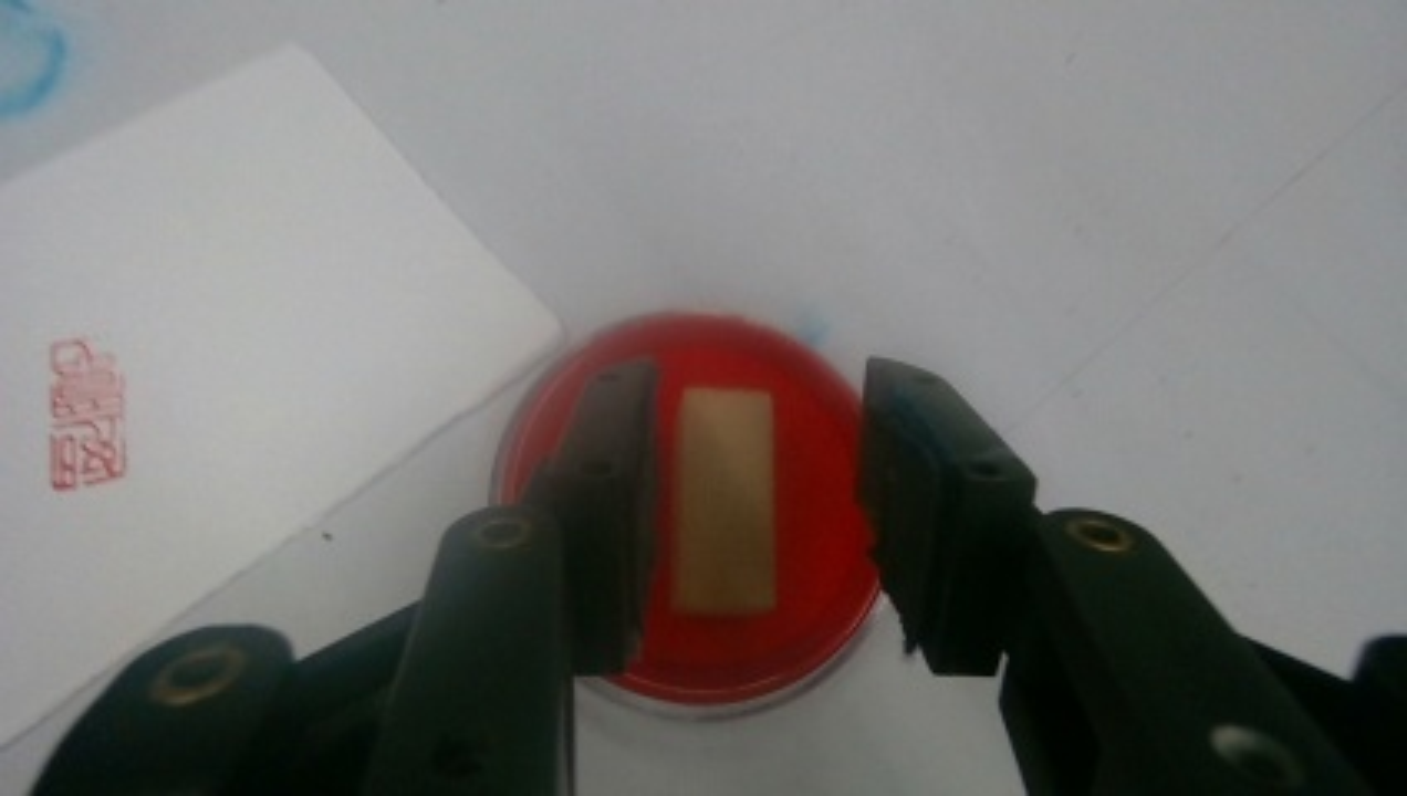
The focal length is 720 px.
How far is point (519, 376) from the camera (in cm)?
15.6
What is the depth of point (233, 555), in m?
0.137
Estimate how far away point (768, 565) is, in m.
0.131
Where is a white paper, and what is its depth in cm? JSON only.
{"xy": [200, 416], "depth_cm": 14.5}
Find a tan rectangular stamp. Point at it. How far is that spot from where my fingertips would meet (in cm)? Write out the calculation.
Where the fingertips would meet: pixel (759, 439), depth ≈ 11.2 cm
Tan rectangular stamp: pixel (725, 499), depth ≈ 13.0 cm
Forward = object depth - fingertip depth = 13.0 - 11.2 = 1.8 cm
Right of the fingertips ≈ -0.5 cm
Down from the fingertips ≈ 1.2 cm
Distance = √(forward² + right² + down²) = √(1.8² + (-0.5)² + 1.2²) = 2.2 cm
